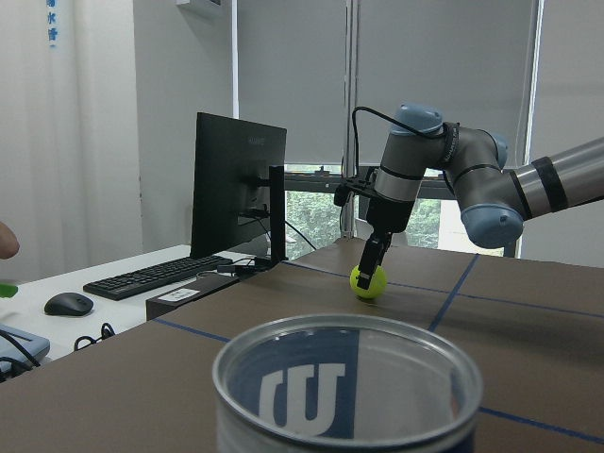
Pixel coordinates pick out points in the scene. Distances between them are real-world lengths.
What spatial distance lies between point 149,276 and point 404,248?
71.9cm

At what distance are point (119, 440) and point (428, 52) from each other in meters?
2.399

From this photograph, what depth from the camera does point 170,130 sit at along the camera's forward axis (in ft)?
7.709

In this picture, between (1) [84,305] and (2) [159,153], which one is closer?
(1) [84,305]

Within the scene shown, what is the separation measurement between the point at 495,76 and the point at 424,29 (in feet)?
1.491

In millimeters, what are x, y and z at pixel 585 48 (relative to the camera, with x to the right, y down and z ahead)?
(1318, -836, 2024)

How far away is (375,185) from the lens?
28.78 inches

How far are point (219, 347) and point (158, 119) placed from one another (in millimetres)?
1915

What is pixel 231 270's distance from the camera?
1228 millimetres

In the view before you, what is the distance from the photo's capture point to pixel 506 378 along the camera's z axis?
537mm

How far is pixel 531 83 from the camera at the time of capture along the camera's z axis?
2.170 metres

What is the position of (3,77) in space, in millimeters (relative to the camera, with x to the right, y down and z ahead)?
(-1600, -806, 2331)

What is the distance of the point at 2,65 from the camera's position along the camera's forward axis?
231.9 centimetres

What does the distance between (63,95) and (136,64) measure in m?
0.415

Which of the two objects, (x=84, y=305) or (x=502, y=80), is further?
(x=502, y=80)

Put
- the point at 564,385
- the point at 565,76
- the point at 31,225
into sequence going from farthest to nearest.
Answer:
the point at 31,225, the point at 565,76, the point at 564,385

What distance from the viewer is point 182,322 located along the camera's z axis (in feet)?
2.278

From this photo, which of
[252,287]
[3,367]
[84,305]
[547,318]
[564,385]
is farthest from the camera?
[84,305]

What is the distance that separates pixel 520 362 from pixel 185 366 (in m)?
0.438

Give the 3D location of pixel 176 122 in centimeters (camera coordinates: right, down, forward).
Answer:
(-68.5, -57.7, 237.9)

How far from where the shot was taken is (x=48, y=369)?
1.760 ft

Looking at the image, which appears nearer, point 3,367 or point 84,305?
point 3,367

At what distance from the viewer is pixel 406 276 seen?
3.155 ft
